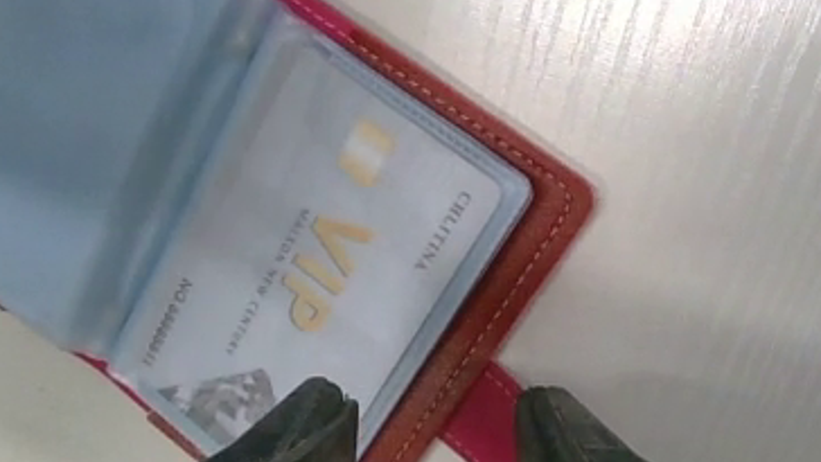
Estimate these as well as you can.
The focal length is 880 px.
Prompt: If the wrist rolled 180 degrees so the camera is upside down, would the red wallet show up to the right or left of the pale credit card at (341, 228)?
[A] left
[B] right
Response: A

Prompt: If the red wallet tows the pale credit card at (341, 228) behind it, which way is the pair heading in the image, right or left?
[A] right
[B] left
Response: A

